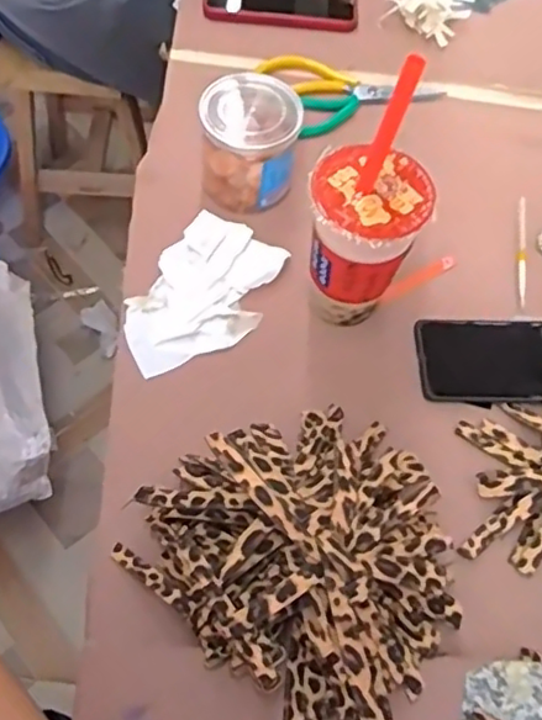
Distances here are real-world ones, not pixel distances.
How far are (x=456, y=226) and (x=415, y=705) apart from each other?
41.2 centimetres

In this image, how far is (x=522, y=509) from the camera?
0.521 metres

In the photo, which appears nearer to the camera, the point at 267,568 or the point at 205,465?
the point at 267,568

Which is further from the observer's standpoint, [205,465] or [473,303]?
[473,303]

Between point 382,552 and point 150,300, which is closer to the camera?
point 382,552

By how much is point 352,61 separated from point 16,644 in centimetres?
95.7

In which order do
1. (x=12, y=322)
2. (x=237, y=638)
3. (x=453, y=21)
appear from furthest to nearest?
(x=12, y=322), (x=453, y=21), (x=237, y=638)

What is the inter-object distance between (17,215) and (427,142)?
3.321ft

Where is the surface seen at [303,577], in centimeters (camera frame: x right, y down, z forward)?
(1.9, 13.2, 42.3)

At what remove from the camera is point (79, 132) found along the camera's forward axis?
1.591m

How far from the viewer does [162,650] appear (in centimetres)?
43.8

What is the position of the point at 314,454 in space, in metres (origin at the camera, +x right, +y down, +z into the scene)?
(0.030, 0.067, 0.499)

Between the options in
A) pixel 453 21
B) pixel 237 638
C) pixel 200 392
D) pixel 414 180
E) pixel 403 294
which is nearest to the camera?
pixel 237 638

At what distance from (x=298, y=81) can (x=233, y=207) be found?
16.9 centimetres

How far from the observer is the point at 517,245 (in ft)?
2.139

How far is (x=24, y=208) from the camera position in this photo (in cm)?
144.6

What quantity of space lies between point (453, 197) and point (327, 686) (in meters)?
0.450

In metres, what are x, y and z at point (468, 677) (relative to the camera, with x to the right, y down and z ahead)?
(0.127, 0.205, 0.454)

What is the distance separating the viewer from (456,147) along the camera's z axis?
27.80 inches

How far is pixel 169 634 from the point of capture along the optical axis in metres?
0.444

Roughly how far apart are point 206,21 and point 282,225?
28.5 cm

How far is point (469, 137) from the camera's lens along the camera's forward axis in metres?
0.715

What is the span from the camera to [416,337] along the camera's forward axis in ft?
1.949
